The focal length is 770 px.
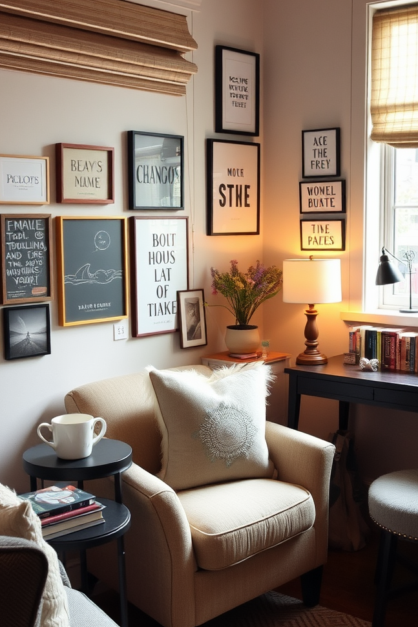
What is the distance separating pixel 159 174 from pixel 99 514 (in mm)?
1600

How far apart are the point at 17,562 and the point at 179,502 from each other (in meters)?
1.34

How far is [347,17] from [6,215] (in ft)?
6.17

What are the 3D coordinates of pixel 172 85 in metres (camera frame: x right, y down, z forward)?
(-0.16, -1.01, 3.38)

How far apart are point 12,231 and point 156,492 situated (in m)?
1.09

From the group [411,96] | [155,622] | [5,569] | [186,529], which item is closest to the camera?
[5,569]

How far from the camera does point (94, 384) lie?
2.97 meters

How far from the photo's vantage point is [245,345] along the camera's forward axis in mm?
3585

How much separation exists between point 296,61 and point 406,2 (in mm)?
605

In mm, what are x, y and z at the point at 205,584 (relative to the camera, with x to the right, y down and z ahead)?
(-11, 873, 2514)

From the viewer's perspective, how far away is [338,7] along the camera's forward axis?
3.57 meters

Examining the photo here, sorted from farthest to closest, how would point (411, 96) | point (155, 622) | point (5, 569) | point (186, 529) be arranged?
1. point (411, 96)
2. point (155, 622)
3. point (186, 529)
4. point (5, 569)

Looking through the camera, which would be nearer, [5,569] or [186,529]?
[5,569]

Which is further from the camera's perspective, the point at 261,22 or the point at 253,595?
the point at 261,22

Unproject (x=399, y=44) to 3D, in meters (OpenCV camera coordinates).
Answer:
(0.88, -1.24, 3.46)

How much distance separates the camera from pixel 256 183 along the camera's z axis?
3900 mm

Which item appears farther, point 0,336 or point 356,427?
point 356,427

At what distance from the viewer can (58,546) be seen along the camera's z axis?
2.20m

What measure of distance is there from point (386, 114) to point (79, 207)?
1.50 meters

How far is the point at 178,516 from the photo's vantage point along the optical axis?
243 cm

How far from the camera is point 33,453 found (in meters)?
2.56

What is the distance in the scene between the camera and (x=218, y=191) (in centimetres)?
368

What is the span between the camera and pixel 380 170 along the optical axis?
11.9 feet
